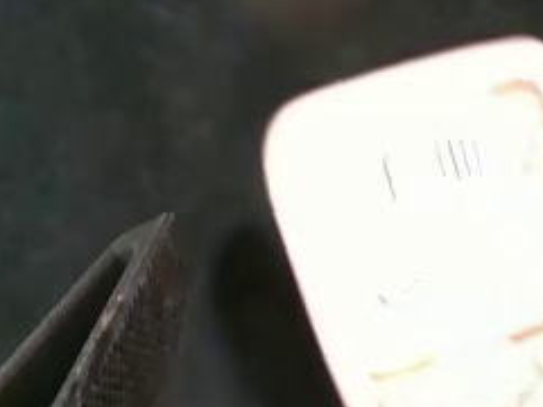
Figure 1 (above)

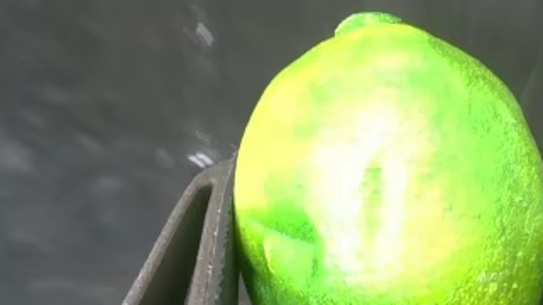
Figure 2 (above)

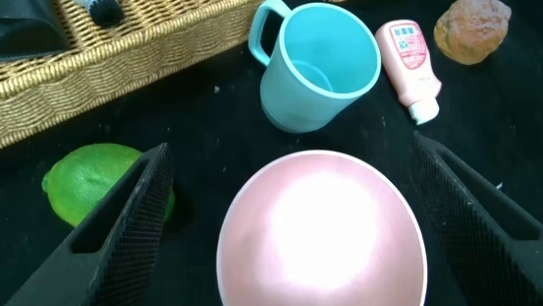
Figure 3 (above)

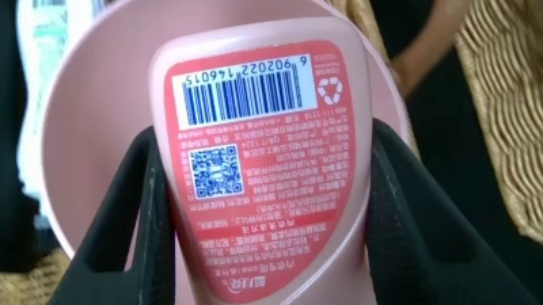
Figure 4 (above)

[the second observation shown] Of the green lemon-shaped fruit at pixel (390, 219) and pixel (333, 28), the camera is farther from pixel (333, 28).
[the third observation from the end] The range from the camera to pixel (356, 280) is 8 cm.
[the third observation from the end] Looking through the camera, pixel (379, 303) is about 8 cm away.
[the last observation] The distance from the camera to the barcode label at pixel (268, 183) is 10 cm.
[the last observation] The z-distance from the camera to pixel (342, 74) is 10 cm.
